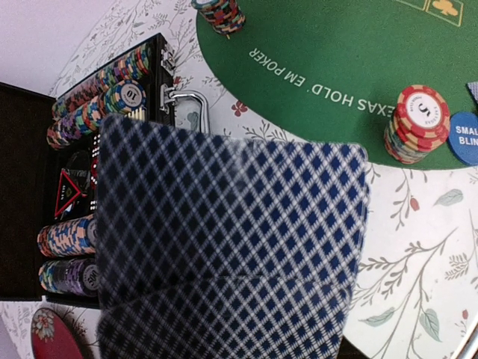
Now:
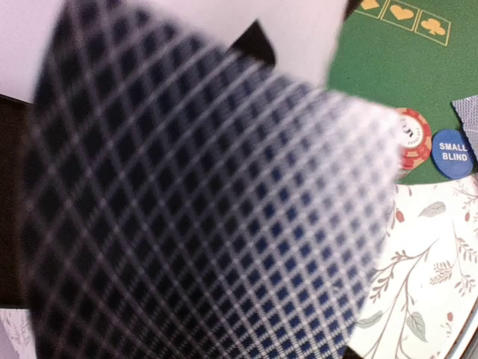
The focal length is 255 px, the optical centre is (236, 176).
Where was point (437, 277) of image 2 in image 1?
[453, 272]
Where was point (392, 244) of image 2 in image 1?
[406, 234]
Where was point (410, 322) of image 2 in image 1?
[423, 320]
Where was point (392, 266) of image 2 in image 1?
[406, 259]
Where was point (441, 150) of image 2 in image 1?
[457, 134]
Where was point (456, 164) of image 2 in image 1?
[473, 150]
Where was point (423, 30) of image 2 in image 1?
[435, 10]
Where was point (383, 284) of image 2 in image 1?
[396, 278]
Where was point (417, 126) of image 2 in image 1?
[435, 105]
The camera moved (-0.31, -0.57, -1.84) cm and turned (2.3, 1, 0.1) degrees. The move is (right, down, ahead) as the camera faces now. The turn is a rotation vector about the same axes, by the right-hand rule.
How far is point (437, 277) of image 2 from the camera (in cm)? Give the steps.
Match in image 1: (453, 272)
Lens distortion: too large to triangulate
Depth by eye ~ 15.5 cm
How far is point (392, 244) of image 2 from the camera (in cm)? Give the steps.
Match in image 1: (406, 234)
Lens distortion: too large to triangulate
Depth by eye ~ 17.8 cm
